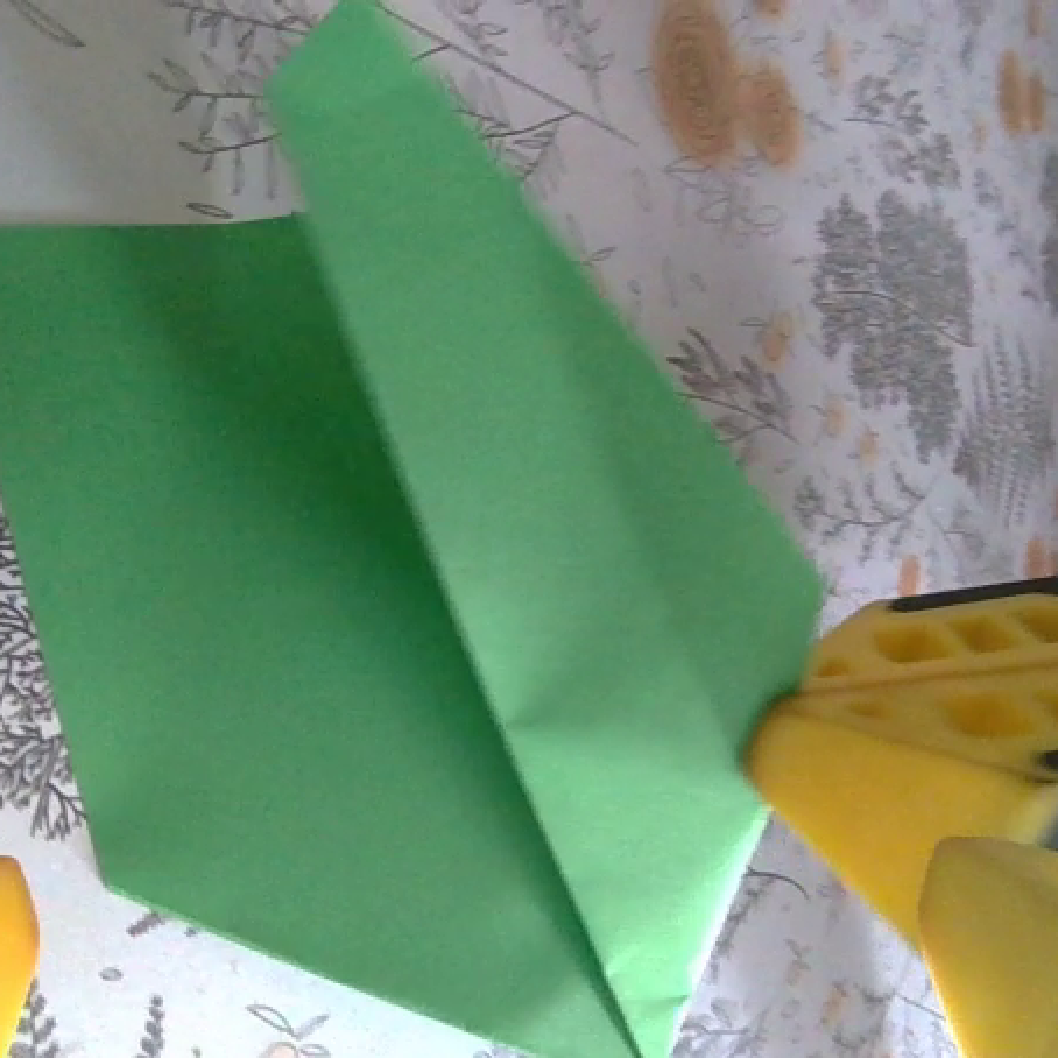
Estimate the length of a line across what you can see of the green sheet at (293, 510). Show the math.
Real span ≈ 17.9 cm
Edges: (70, 228), (682, 1004)
Apparent span = √((682 - 70)² + (1004 - 228)²) = 988 px
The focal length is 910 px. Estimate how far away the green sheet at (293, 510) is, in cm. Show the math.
Distance from the camera = focal length · real span / apparent span = 910 · 17.9 / 988 = 16.5 cm
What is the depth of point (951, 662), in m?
0.137
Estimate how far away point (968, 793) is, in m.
0.117
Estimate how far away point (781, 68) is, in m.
0.278
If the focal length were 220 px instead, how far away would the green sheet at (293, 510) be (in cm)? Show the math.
Distance from the camera = focal length · real span / apparent span = 220 · 17.9 / 988 = 4.0 cm
